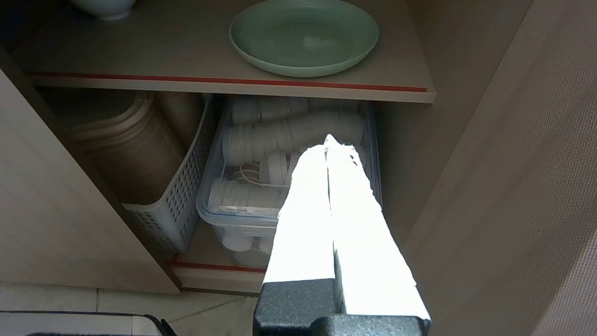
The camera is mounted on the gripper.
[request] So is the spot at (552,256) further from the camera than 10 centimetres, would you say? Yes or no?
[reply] yes
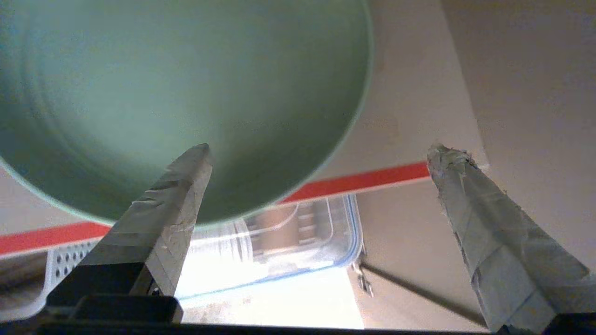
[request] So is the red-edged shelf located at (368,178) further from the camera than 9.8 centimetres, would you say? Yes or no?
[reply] yes
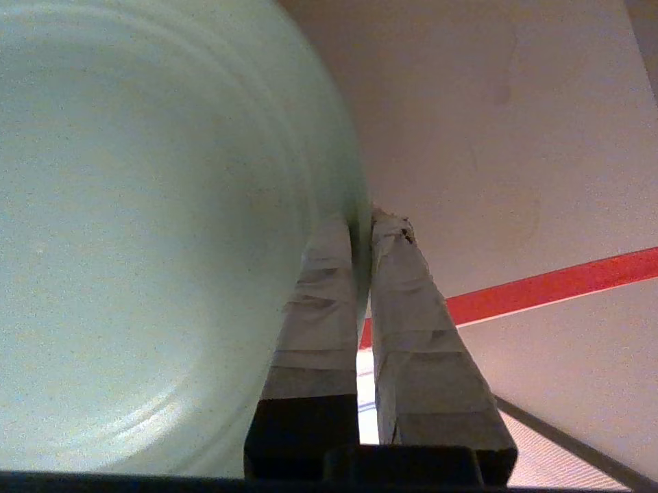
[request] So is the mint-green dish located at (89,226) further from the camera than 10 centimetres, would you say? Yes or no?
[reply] yes
